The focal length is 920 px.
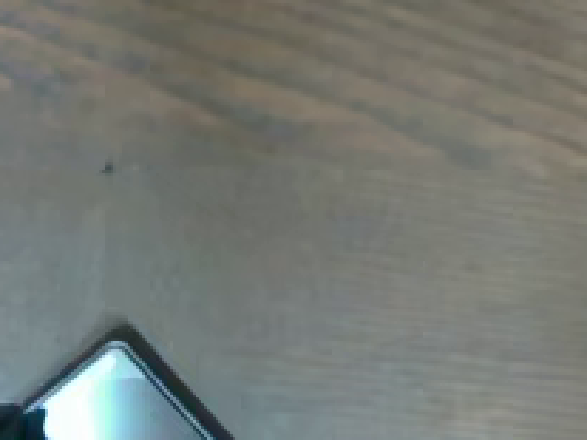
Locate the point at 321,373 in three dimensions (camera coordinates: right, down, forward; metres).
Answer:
(0.013, 0.057, 0.362)

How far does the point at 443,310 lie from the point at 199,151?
0.113 metres

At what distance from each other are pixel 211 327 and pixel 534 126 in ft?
0.505

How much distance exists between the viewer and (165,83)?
361mm

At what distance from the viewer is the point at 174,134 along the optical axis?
360 mm

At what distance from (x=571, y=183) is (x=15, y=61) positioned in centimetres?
22.0

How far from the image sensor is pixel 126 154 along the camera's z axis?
1.172 ft

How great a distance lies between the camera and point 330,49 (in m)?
0.373

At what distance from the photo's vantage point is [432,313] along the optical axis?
37.1cm

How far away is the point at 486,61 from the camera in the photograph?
38.3 cm

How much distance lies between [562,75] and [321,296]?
14.1 cm

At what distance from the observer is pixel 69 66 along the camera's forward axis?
0.357 meters

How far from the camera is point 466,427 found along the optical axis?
14.54 inches

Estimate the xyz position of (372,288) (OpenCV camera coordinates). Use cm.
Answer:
(3.2, 2.6, 36.8)

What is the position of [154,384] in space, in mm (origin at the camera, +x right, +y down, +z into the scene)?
(-45, 56, 345)

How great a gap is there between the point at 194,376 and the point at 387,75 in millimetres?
136

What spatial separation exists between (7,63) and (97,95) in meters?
0.031

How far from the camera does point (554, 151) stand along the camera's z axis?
1.262ft
